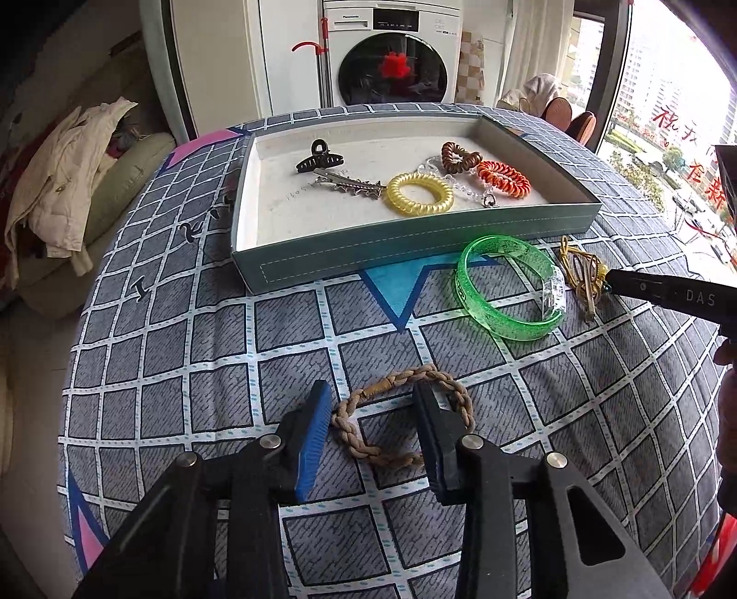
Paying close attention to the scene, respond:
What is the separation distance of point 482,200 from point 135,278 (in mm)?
303

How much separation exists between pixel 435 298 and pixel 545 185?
0.207 meters

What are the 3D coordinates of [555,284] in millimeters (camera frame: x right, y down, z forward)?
(114, -19, 149)

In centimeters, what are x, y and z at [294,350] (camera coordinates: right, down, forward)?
(-4.0, 1.8, 14.2)

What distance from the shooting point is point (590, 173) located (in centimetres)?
29.2

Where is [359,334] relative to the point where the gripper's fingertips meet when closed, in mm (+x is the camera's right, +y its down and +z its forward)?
(-6, -25, 16)

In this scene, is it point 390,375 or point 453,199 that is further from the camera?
point 453,199

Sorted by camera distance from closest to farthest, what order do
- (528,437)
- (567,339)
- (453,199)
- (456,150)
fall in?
(528,437)
(567,339)
(453,199)
(456,150)

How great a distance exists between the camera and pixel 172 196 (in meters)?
0.253

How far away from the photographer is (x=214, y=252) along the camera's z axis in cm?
18.5

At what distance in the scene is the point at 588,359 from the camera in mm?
136

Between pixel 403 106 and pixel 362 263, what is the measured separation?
0.401 meters

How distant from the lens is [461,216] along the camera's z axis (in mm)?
152

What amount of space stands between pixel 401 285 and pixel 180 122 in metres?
1.139

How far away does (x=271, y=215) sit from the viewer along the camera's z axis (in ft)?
0.668

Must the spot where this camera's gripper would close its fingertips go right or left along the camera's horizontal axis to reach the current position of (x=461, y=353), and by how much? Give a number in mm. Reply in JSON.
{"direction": "right", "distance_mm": 46}

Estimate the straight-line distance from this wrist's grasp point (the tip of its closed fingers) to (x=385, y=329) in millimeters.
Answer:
34

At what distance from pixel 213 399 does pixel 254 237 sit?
0.380ft

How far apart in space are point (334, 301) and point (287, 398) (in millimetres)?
60

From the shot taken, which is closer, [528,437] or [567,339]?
[528,437]

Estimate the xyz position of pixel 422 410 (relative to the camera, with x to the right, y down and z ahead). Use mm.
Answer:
(18, 33, 96)

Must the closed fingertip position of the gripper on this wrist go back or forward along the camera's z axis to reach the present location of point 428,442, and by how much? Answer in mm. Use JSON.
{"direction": "back", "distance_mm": 49}

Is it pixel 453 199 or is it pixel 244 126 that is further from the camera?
pixel 244 126

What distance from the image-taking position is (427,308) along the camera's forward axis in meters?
0.157

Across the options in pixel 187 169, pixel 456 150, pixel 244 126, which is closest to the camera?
pixel 456 150

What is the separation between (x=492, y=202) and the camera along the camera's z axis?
0.661 ft

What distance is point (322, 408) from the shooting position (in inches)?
3.88
